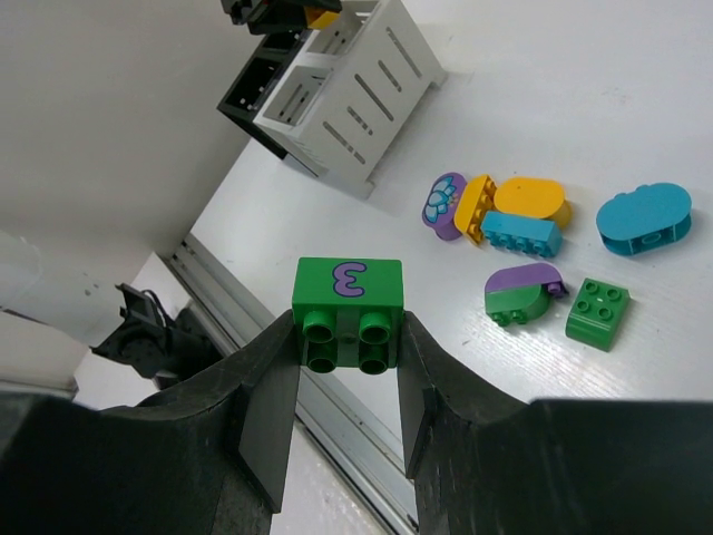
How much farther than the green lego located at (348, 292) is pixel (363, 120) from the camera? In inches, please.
14.5in.
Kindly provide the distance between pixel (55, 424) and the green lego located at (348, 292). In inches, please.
3.7in.
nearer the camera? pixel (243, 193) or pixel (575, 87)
Pixel (575, 87).
